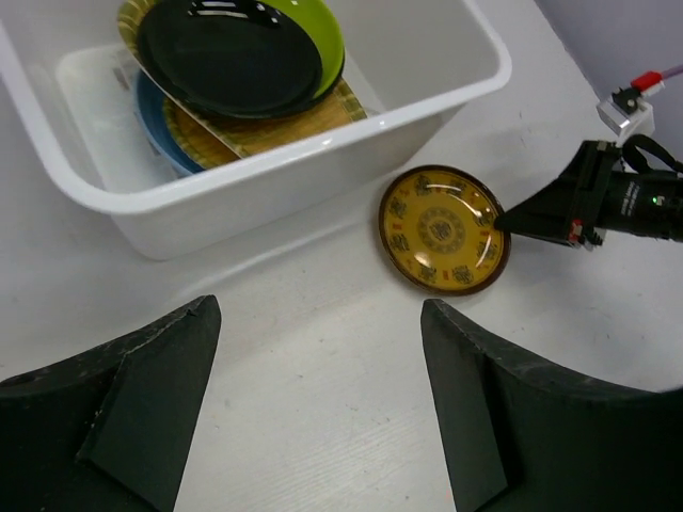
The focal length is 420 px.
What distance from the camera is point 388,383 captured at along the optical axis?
0.392 metres

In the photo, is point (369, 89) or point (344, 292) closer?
point (344, 292)

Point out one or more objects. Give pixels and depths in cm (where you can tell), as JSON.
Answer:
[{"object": "light blue plate", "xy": [158, 128], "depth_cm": 35.5}, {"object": "yellow woven-look plate", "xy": [267, 133], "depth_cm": 35.4}, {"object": "bin", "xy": [310, 170]}]

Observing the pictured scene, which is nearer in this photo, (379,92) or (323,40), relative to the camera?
(323,40)

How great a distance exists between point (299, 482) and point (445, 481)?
133 millimetres

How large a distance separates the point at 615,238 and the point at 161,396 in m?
0.595

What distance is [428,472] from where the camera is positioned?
0.373m

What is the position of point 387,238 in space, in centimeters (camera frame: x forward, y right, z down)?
(43.1, 5.6, -2.2)

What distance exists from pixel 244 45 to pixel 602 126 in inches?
20.89

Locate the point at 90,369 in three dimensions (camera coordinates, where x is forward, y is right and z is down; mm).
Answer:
(83, -49, 22)

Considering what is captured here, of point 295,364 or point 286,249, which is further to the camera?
point 286,249

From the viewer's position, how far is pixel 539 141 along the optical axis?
1.831ft

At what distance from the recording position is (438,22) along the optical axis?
396 millimetres

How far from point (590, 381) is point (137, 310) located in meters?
0.353

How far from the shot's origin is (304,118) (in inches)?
14.80

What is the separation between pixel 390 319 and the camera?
41.3 centimetres

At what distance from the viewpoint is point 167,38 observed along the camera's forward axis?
33.5 cm

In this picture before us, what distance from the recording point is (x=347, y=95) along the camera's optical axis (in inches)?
16.04
